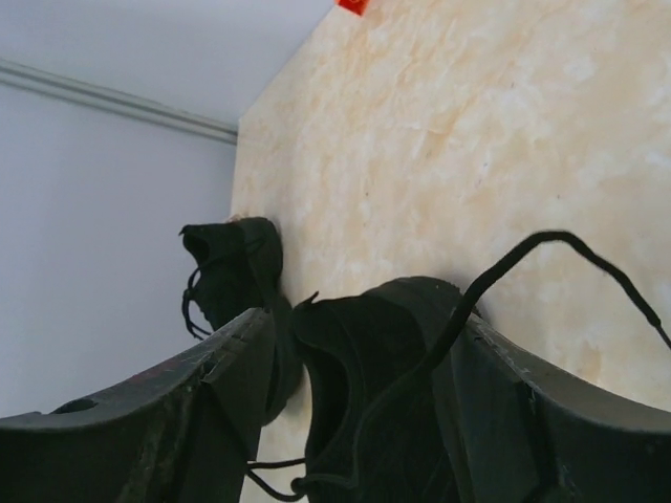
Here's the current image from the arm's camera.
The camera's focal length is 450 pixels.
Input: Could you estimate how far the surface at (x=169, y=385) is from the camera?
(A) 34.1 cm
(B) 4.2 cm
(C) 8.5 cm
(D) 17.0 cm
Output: (C) 8.5 cm
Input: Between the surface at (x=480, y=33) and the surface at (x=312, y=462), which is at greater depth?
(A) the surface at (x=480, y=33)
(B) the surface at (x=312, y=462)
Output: (A) the surface at (x=480, y=33)
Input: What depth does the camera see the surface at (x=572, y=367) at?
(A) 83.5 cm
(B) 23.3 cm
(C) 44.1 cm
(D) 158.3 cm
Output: (B) 23.3 cm
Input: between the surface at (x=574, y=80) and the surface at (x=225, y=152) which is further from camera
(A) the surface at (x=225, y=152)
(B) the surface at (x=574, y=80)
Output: (A) the surface at (x=225, y=152)
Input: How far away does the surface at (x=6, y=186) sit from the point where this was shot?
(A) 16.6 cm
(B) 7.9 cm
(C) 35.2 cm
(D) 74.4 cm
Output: (D) 74.4 cm
